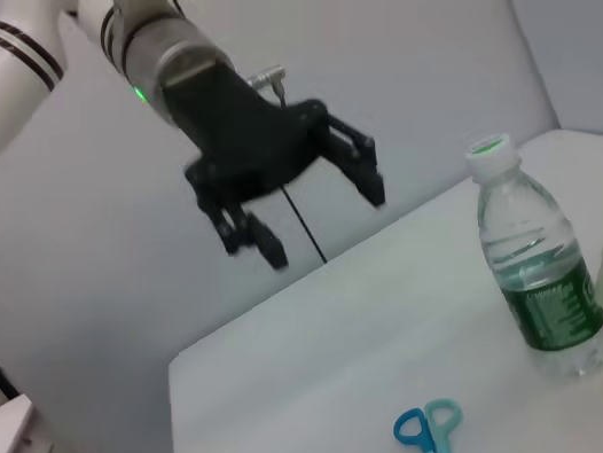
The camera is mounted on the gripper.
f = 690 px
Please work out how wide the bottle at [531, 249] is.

Close to 0.057 metres.

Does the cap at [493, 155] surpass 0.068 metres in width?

no

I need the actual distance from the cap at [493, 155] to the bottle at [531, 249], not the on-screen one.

Just about 0.067 metres.

